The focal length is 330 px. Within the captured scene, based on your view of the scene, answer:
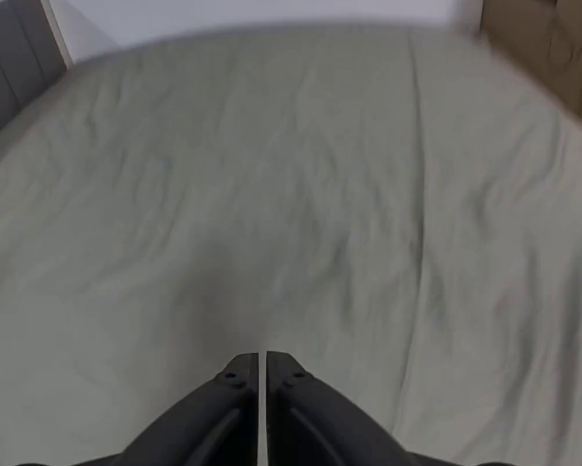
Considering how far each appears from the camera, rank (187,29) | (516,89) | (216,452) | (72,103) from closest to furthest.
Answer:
(216,452) < (516,89) < (72,103) < (187,29)

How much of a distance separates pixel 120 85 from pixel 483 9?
114.4cm

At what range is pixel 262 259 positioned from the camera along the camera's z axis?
34.1cm

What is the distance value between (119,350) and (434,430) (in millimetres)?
291

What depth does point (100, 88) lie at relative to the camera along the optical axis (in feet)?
2.32

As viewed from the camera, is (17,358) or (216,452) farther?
(17,358)

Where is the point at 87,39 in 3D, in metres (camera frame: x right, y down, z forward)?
(-0.748, -0.726, 0.934)

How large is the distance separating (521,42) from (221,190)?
0.89 meters

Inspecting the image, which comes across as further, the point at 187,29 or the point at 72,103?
the point at 187,29

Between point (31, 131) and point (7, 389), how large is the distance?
2.137 feet

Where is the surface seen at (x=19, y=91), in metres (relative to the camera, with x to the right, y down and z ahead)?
(-0.851, -0.446, 0.742)

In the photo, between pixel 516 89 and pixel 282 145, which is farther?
pixel 516 89

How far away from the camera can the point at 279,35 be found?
2.680 ft

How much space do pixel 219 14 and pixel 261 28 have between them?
0.17 meters

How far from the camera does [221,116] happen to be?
0.53 meters

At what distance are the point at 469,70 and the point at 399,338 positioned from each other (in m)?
0.67

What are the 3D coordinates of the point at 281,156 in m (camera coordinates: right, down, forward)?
(-0.012, -0.106, 0.449)

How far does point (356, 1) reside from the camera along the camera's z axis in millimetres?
868

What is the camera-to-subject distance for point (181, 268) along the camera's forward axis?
338mm

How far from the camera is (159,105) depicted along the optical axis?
0.59m

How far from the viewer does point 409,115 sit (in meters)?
0.51

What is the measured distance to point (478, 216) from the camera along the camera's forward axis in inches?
14.26

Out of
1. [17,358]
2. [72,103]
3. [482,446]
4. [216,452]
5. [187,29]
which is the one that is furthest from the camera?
[187,29]
